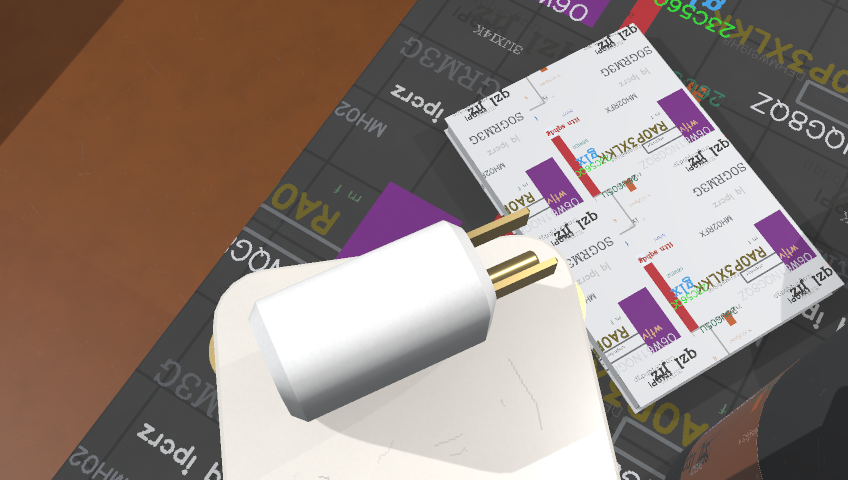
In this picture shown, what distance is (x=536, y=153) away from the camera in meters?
0.557

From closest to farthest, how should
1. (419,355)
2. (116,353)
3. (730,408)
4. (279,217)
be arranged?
(419,355) → (730,408) → (279,217) → (116,353)

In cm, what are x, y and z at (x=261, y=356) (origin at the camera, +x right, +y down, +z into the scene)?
(-3.7, 2.6, 21.6)

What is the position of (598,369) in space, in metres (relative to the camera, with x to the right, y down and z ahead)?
(0.095, 0.071, 0.521)

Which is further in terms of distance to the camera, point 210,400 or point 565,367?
point 210,400

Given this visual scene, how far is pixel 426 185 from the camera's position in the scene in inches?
22.27

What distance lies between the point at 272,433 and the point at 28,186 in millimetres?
1392

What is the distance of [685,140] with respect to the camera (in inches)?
22.08

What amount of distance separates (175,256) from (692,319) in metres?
1.044

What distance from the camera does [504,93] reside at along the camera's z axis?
57.3 cm

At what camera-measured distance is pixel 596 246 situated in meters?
0.534

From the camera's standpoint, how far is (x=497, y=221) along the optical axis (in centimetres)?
20.3

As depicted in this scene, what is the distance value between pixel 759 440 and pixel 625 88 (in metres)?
0.280

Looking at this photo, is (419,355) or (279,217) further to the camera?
(279,217)

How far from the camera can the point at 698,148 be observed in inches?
22.00

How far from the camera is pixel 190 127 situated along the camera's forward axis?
1.512 meters

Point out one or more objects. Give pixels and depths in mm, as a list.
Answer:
- book (643, 212): 542 mm

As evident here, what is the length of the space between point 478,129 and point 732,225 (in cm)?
15.5
